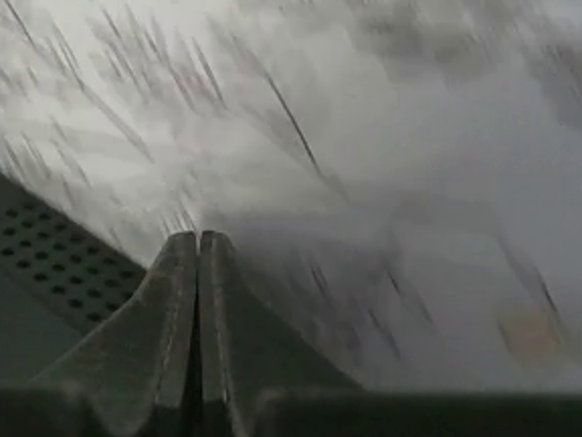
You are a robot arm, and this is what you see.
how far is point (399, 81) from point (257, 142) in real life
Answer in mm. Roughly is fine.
29 mm
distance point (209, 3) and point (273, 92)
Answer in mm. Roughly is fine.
20 mm
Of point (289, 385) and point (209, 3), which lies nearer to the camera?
point (289, 385)
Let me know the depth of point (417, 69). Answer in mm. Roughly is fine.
123 mm
